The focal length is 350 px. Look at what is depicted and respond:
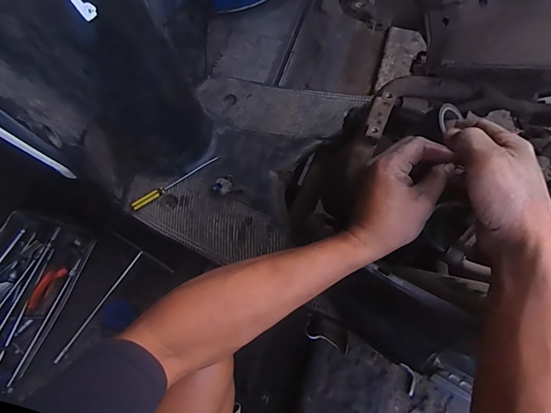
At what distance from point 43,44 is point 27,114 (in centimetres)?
8.7

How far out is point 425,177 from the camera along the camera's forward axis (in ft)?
1.149

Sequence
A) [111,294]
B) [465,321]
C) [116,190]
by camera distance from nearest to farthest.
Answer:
[465,321] → [116,190] → [111,294]

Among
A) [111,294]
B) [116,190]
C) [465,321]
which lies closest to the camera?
[465,321]

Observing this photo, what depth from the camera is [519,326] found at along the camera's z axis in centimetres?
25.7

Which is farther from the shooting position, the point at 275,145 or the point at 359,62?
the point at 359,62

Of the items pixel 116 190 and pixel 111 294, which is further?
pixel 111 294

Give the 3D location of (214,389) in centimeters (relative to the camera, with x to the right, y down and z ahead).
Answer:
(-7.1, 21.0, 40.0)

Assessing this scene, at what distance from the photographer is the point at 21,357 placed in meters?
0.702

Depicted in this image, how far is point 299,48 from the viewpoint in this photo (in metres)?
1.144

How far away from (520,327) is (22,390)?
87.2 centimetres

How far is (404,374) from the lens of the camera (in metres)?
0.759

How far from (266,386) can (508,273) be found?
0.628 metres

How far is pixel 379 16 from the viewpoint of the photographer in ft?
1.460

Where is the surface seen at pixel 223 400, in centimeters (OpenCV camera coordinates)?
(-6.4, 23.7, 42.5)

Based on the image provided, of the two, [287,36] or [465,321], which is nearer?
[465,321]

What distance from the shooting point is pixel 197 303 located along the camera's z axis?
331 millimetres

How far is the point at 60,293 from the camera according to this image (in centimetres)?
75.5

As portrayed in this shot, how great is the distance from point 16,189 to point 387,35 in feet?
4.012

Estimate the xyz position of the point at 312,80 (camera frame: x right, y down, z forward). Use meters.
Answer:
(0.114, -0.397, 1.103)

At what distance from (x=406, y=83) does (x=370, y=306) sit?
0.283m

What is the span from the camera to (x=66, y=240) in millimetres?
831

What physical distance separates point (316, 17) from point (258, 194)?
2.807 ft
